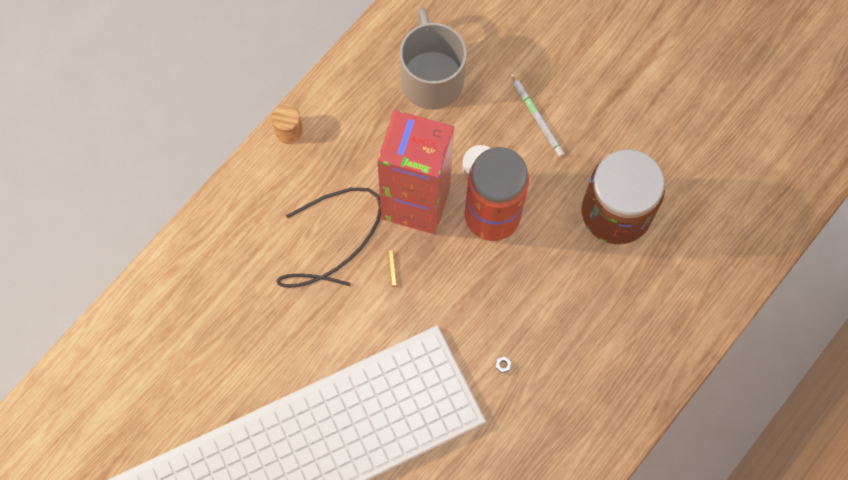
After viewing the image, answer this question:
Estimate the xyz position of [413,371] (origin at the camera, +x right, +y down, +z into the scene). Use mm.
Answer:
(-12, 155, 1597)

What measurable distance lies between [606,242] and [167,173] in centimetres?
101.7

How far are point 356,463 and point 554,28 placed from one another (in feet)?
2.02

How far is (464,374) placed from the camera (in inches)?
63.54

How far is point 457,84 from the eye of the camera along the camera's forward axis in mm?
1677

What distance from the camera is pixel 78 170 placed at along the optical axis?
2413 millimetres

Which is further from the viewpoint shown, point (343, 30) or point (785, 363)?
point (343, 30)

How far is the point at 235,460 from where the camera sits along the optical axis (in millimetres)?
1564

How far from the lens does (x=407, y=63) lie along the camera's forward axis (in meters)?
1.73

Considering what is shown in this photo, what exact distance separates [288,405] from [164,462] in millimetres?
155

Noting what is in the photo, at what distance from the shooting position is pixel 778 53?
5.723 feet

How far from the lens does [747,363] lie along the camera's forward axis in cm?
231.5

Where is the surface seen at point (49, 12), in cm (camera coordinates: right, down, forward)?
(-69.1, -42.0, 250.7)

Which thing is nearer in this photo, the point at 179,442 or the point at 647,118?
the point at 179,442

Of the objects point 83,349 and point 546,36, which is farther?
point 546,36

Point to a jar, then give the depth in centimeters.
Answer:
(496, 193), 152.4 centimeters

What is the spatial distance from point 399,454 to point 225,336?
25.4 cm

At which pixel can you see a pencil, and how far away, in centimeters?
[538, 117], 170.6 centimeters

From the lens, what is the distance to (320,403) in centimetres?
158.8
